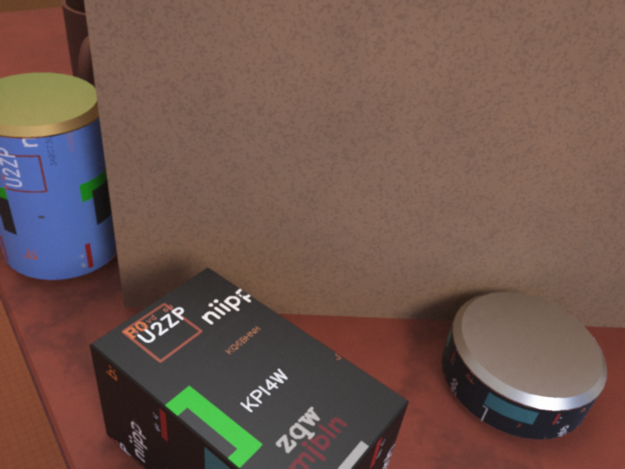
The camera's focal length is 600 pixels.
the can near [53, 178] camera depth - 33 cm.
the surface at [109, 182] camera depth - 31 cm.
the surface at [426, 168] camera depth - 32 cm.
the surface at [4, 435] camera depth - 114 cm.
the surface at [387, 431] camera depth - 25 cm.
